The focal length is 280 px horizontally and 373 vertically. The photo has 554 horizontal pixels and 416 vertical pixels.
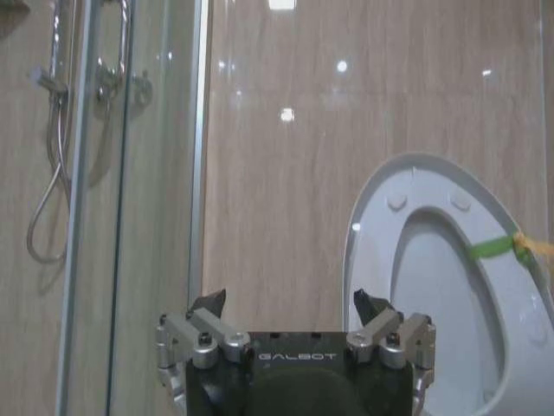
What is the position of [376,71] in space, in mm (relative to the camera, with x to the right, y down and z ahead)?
(323, -339, 913)

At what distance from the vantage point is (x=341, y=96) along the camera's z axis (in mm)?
912

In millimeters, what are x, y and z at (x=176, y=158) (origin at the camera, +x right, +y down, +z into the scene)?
(-287, -110, 795)

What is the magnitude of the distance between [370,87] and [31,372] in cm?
128.9

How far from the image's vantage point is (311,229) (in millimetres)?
866

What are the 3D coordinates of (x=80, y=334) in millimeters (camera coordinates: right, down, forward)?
(-292, 140, 415)

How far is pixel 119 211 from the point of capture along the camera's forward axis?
482 millimetres

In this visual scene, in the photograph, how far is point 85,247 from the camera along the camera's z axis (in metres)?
0.42

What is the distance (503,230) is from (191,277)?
0.79 metres

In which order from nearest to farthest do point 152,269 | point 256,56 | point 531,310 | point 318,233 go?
point 531,310 → point 152,269 → point 318,233 → point 256,56

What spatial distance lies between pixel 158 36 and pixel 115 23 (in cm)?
17.7

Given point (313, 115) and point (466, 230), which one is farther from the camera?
point (313, 115)

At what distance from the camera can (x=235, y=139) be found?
918 mm

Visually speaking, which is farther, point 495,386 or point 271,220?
point 271,220

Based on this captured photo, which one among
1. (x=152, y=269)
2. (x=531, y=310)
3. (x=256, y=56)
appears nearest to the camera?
(x=531, y=310)

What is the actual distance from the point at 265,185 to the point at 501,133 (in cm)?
75.8

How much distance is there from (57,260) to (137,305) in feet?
1.82

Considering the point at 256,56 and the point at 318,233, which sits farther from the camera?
the point at 256,56

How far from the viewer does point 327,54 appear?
3.047 ft

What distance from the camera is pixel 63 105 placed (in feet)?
3.10

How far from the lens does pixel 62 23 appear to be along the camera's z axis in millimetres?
963

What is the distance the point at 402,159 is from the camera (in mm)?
663

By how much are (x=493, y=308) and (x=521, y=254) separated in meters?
0.09
